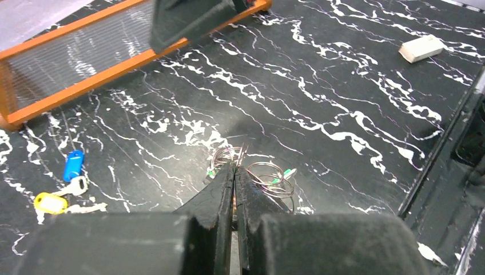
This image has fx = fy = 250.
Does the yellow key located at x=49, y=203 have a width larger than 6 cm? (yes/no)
No.
